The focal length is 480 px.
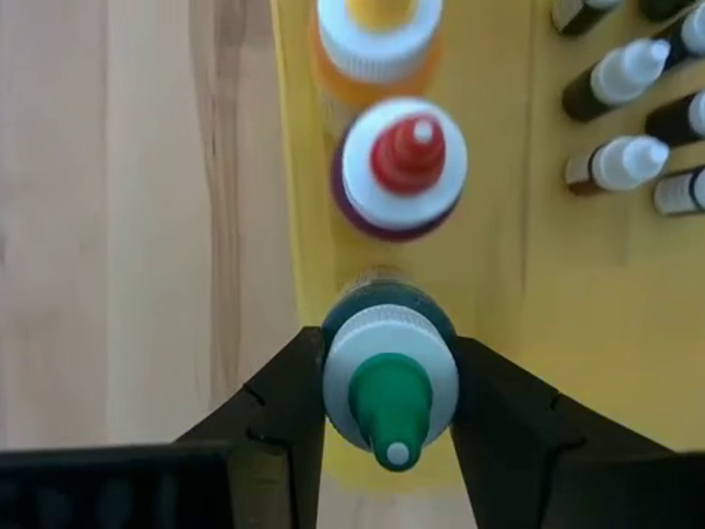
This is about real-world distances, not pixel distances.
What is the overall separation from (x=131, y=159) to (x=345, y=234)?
0.094 meters

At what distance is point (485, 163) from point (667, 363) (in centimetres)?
11.6

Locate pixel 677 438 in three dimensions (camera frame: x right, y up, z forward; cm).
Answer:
(14.1, -7.5, 20.4)

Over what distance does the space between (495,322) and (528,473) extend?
5.43 inches

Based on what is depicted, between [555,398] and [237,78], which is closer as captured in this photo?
[555,398]

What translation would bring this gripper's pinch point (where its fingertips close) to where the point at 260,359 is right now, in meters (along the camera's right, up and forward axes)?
(-0.048, -0.020, 0.091)

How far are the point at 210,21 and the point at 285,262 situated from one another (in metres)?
0.103

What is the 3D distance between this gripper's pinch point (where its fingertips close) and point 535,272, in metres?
0.114

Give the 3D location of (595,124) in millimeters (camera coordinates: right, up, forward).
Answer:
(101, 58, 197)

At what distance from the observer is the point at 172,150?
0.196 metres

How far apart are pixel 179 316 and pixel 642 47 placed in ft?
0.639

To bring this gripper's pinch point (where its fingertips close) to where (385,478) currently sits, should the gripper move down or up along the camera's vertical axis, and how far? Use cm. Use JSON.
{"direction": "down", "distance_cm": 7.1}

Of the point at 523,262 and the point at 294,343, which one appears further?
the point at 523,262

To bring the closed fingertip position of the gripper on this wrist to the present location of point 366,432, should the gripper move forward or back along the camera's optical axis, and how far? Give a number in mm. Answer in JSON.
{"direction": "back", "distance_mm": 30}

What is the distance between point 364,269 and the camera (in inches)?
7.82

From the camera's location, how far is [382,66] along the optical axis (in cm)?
10.3

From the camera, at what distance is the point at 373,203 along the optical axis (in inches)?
4.10

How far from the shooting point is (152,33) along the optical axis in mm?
194

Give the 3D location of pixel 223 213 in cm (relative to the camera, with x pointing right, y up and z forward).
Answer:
(-5.4, 2.1, 19.8)

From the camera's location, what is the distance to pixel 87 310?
199 mm

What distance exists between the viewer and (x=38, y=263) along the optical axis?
19.7 cm

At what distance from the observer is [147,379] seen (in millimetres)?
200

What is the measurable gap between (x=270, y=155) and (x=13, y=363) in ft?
0.463

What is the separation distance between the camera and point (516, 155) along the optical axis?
0.649 feet

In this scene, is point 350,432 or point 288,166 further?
point 288,166
